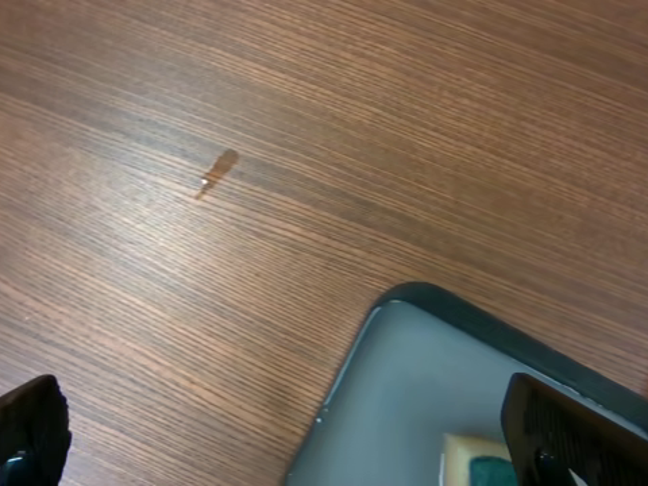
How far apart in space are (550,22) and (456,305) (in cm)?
18.7

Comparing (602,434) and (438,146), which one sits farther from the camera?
(438,146)

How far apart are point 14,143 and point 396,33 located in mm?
240

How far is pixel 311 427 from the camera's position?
236mm

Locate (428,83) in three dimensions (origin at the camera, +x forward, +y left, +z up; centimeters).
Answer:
(27.1, -6.3, 9.7)

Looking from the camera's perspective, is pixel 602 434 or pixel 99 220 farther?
pixel 99 220

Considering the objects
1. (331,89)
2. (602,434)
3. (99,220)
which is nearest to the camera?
(602,434)

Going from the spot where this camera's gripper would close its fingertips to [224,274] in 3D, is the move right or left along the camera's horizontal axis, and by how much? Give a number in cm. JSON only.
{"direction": "left", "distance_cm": 4.7}

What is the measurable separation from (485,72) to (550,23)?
54mm

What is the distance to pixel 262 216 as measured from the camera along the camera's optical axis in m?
0.25

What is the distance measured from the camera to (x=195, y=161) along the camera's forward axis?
25.1 centimetres

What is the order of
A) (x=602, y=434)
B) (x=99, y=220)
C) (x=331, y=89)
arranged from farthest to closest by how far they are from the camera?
(x=331, y=89), (x=99, y=220), (x=602, y=434)

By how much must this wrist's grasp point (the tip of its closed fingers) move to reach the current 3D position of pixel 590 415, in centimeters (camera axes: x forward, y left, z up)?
(-1.8, -5.4, 0.5)

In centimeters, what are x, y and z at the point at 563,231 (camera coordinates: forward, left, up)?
(26.4, -13.7, 0.7)

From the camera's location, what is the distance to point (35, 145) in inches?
9.62

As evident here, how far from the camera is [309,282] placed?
24.8cm

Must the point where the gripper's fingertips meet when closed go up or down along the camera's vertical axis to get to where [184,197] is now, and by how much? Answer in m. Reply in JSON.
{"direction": "up", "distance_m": 0.060}

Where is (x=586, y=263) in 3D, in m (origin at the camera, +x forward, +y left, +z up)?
(0.263, -0.149, -0.012)

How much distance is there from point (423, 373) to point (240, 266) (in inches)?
4.55

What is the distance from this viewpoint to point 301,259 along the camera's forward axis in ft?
0.82

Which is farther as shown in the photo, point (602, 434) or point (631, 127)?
point (631, 127)

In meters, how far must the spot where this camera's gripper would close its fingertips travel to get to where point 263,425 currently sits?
0.16

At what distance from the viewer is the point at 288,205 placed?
0.25 m

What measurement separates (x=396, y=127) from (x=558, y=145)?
3.81 inches

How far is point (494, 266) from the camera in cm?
25.8

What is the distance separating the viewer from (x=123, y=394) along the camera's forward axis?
0.23 m

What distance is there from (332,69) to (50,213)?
18.7cm
